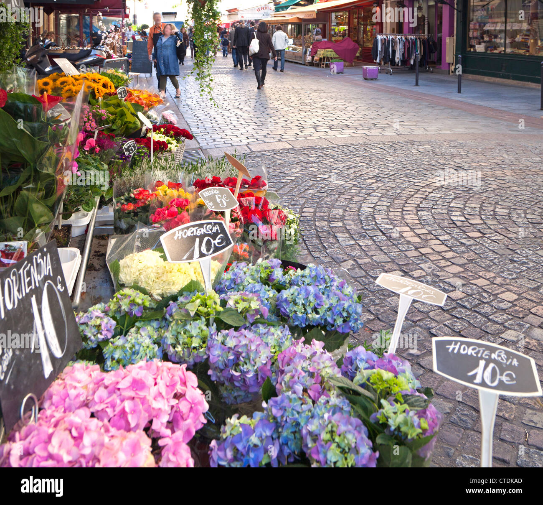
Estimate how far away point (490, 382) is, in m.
1.44
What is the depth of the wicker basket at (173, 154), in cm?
547.7
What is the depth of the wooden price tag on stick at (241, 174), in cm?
311.7
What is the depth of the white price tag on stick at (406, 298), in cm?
190.5
